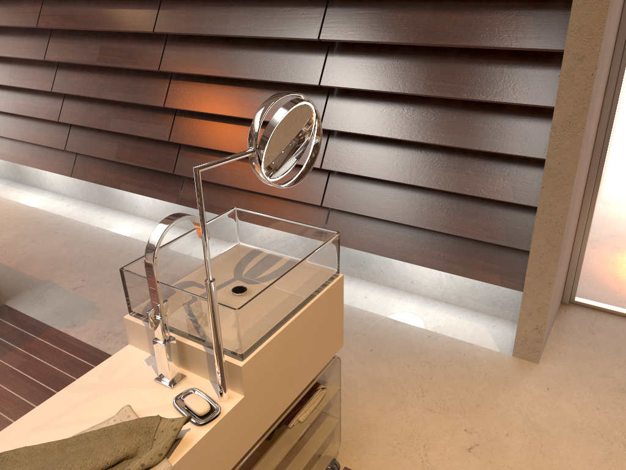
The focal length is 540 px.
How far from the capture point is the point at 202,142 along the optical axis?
288cm

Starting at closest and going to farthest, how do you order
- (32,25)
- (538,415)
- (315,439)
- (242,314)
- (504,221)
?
1. (242,314)
2. (315,439)
3. (538,415)
4. (504,221)
5. (32,25)

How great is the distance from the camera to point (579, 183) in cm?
197

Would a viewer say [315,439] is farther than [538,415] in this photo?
No

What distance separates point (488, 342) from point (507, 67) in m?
1.15

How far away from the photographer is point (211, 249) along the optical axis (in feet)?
4.80

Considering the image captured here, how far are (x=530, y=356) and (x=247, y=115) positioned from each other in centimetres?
166

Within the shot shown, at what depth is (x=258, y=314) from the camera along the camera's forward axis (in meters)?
1.12

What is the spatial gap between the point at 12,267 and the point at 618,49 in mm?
3035

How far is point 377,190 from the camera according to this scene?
2480 mm

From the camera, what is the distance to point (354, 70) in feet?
7.50

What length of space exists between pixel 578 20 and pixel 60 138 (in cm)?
315

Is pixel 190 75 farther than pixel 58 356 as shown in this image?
Yes

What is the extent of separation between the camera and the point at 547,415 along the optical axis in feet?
6.17

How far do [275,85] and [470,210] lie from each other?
1084 millimetres

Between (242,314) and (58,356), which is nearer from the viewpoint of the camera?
(242,314)

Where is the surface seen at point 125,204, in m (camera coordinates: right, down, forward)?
(-1.29, -0.21, 3.73)

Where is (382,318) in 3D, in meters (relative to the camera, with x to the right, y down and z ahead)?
(0.31, 0.37, 2.42)

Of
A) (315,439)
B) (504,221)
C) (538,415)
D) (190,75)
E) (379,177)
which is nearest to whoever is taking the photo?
(315,439)

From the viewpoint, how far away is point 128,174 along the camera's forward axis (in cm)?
339

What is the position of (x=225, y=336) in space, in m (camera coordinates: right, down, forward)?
(-0.18, 0.21, 1.10)

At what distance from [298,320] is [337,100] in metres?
1.42

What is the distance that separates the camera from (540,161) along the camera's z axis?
81.7 inches
